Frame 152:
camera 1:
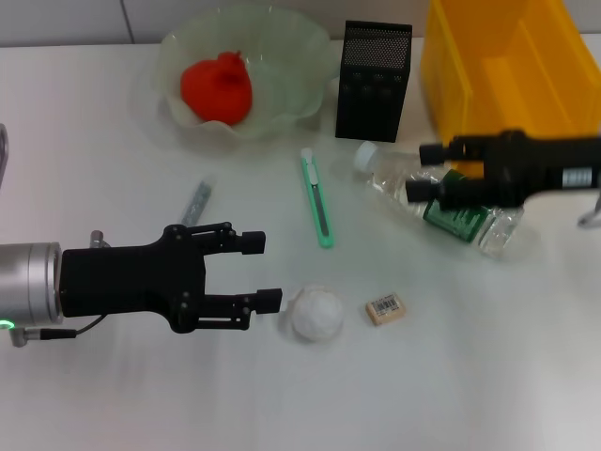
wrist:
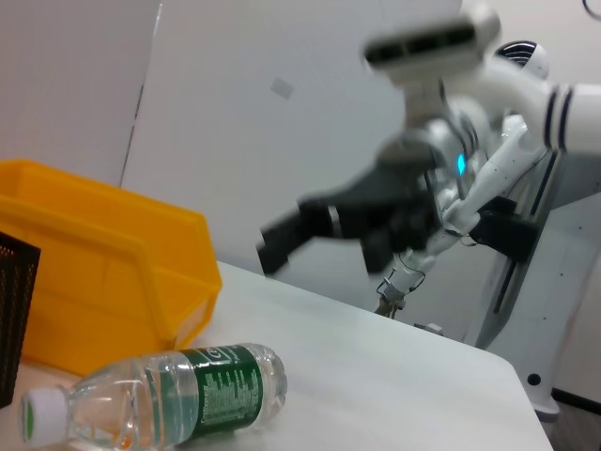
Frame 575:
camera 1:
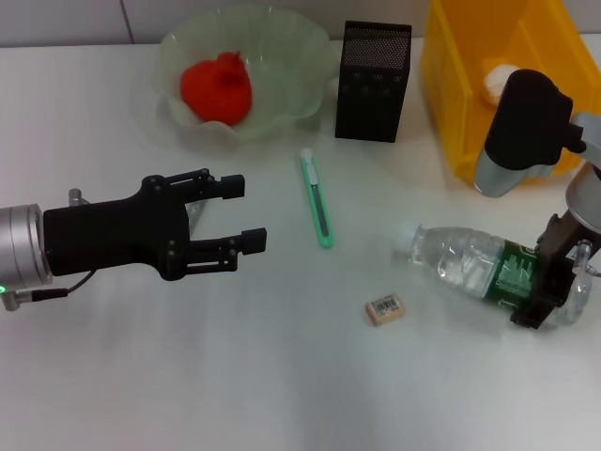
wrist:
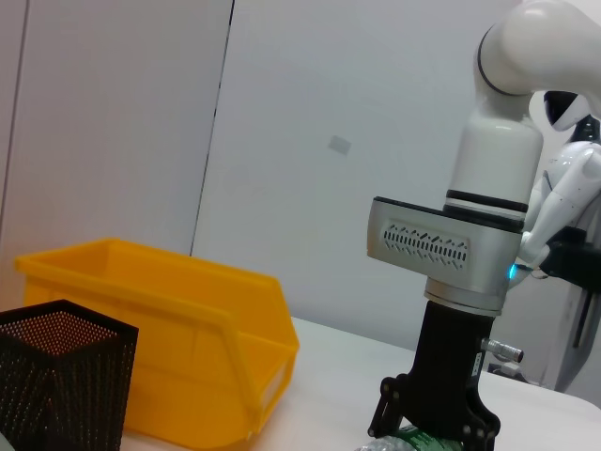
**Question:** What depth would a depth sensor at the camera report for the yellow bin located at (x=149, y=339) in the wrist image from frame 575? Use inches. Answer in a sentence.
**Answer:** Seen from the camera, the yellow bin located at (x=149, y=339) in the wrist image from frame 575 lies at a depth of 17.3 inches.

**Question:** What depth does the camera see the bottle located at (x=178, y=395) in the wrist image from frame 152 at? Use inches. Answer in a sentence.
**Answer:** From the lens, the bottle located at (x=178, y=395) in the wrist image from frame 152 is about 14.1 inches away.

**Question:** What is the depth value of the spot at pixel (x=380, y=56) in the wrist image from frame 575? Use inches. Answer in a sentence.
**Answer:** The distance between the lens and the spot at pixel (x=380, y=56) in the wrist image from frame 575 is 32.0 inches.

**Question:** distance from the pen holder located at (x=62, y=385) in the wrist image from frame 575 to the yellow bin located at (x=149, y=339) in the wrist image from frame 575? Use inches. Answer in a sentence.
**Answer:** Measured point to point, the pen holder located at (x=62, y=385) in the wrist image from frame 575 and the yellow bin located at (x=149, y=339) in the wrist image from frame 575 are 4.4 inches apart.

